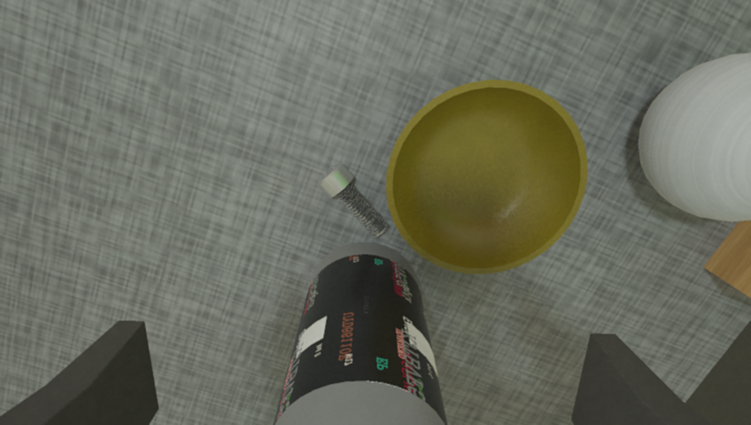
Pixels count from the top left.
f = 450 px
**Question:** Homework: in the wrist camera image, how far above or below the gripper axis is the bowl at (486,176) (cm)?
**Answer:** 1.0 centimetres up

**Question:** Relative to the hand, does the bowl fall on the left or right?
A) right B) left
**Answer:** A

**Question:** How far apart sideways are the gripper tips and the ball, and in what direction?
A) 12.1 centimetres left B) 12.1 centimetres right
**Answer:** B

**Question:** As seen by the hand camera, should the hand move up or down to line up on the ball?
A) up B) down
**Answer:** A

**Question:** Along the approach direction, how far must the gripper still advance to reach the bottle?
A) 4.4 centimetres B) 7.3 centimetres
**Answer:** A

**Question:** Tool tip moves 5 centimetres along its heading. Still short of the bowl afterwards?
A) Yes B) No
**Answer:** A

**Question:** Left or right of the gripper: the point at (607,234)?
A) right B) left
**Answer:** A

